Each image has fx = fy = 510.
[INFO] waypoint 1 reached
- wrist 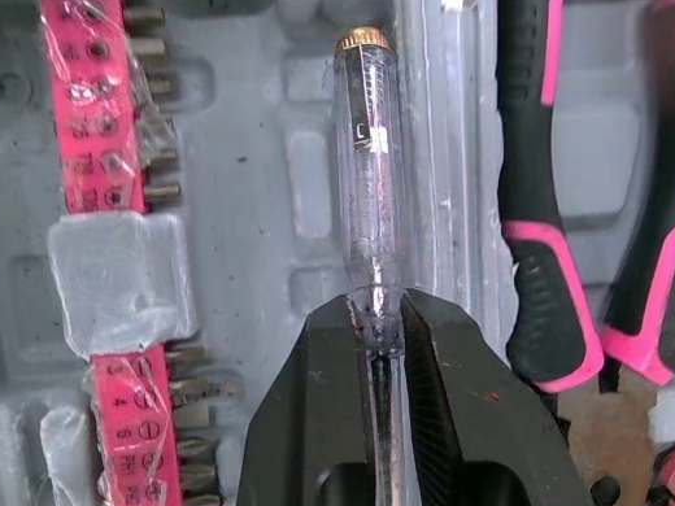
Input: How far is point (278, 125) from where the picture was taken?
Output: 12.2 centimeters
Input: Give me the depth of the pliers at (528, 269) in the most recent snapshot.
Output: 12.2 centimeters
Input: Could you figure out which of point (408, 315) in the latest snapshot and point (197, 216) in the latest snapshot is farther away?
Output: point (197, 216) in the latest snapshot
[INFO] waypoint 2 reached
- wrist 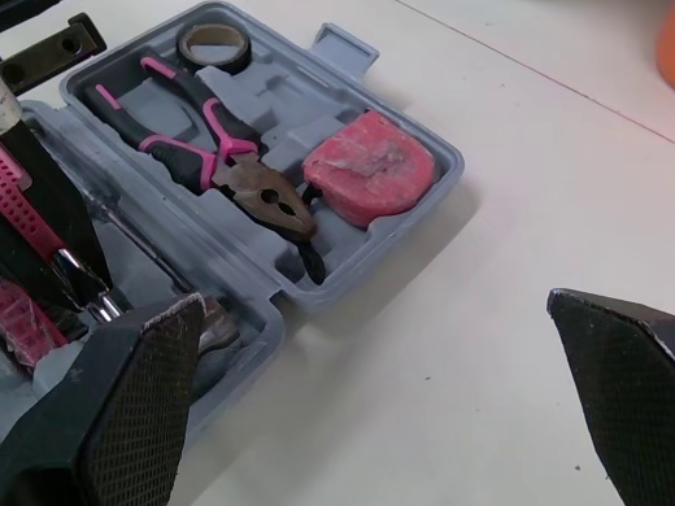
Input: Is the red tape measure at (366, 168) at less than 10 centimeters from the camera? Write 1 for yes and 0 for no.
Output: 0
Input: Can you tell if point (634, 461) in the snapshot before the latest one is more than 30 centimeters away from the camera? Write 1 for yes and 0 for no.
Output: 0
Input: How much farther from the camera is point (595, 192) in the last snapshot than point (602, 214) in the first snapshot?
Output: 14.3 centimeters
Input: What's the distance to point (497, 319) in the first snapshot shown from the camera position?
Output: 12.1 centimeters
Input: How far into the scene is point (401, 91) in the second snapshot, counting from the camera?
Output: 30.8 centimeters
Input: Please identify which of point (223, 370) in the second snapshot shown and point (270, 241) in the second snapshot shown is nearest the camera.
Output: point (223, 370) in the second snapshot shown
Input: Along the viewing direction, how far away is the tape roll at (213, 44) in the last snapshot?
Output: 31.4 centimeters
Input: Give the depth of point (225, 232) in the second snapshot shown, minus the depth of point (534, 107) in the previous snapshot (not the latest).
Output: 11.2 centimeters
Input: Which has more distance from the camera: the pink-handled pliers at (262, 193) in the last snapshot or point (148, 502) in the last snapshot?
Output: the pink-handled pliers at (262, 193) in the last snapshot
